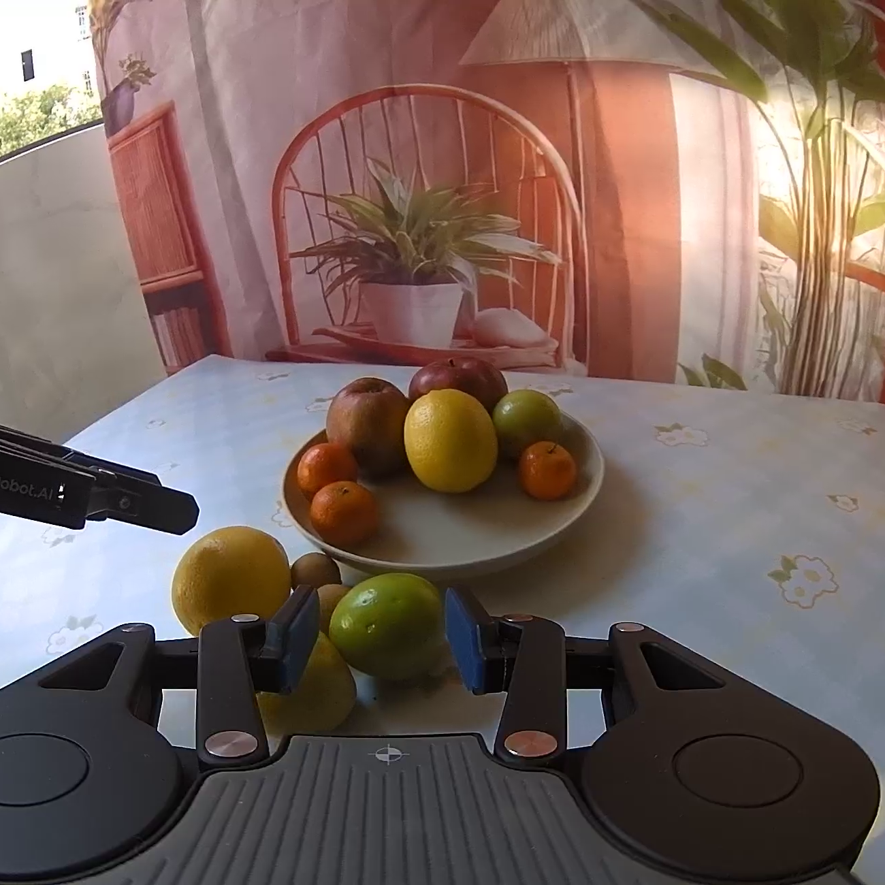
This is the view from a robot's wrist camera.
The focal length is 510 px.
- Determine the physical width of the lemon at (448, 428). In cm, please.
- 5.3 centimetres
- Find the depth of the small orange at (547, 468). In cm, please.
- 27.9 centimetres
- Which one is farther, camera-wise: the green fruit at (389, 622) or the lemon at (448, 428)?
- the lemon
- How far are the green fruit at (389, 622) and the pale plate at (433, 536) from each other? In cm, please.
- 9.9 centimetres
